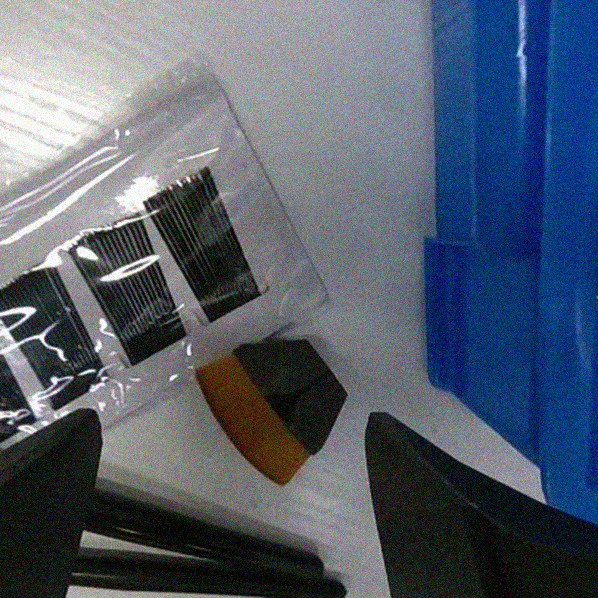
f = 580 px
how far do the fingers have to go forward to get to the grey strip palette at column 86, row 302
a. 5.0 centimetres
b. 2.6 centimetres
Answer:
a
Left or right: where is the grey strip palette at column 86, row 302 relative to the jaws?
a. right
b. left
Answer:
b
